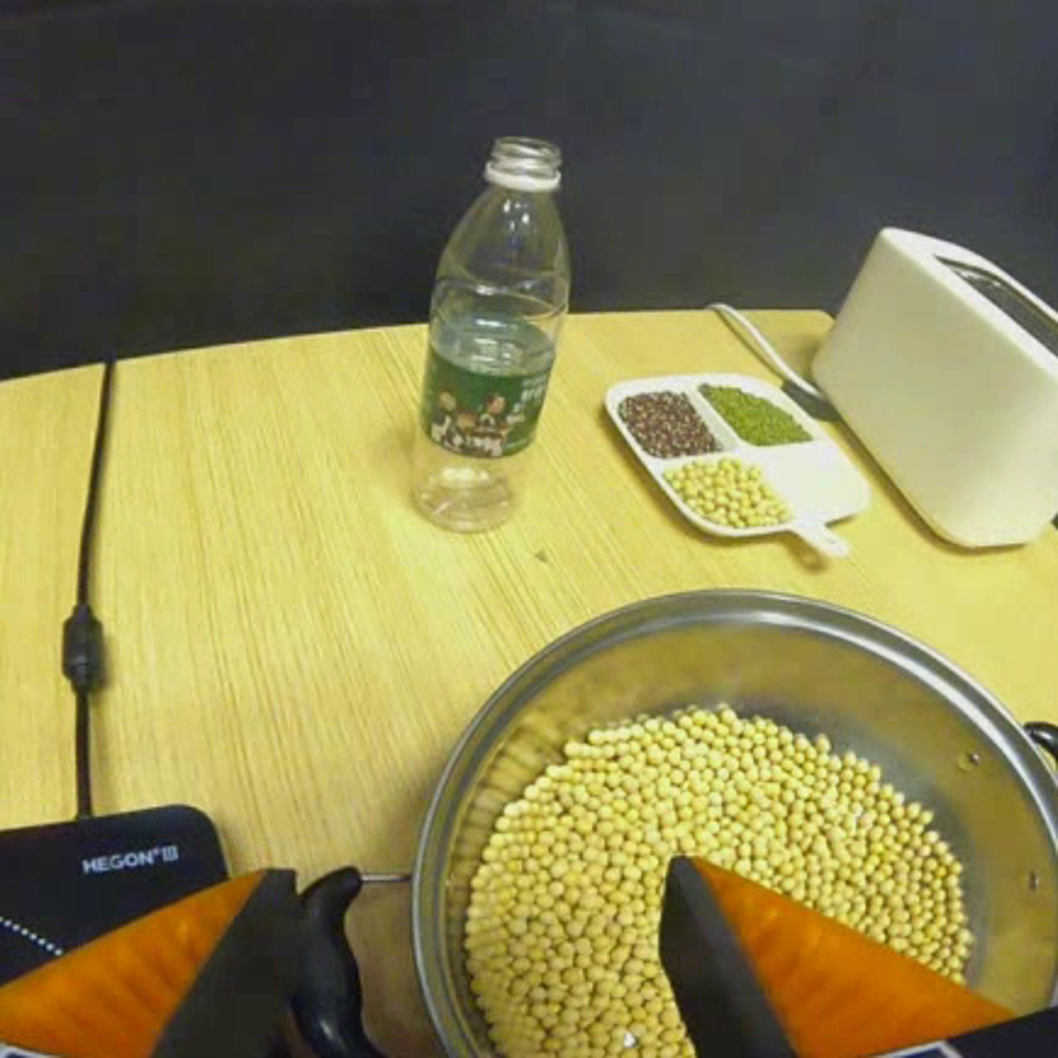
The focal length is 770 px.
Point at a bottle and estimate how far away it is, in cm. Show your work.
Location: (496, 318)
Edges: (429, 321), (556, 347)
Span in the image = √((556 − 429)² + (347 − 321)²) = 130 px
Real span ≈ 5.7 cm
Depth = focal length × real span / span in the image = 770 × 5.7 / 130 = 33.8 cm
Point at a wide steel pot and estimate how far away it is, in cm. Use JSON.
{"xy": [788, 659], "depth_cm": 31.0}
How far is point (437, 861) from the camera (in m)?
0.211
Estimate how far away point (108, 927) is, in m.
0.198
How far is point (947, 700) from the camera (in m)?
0.281
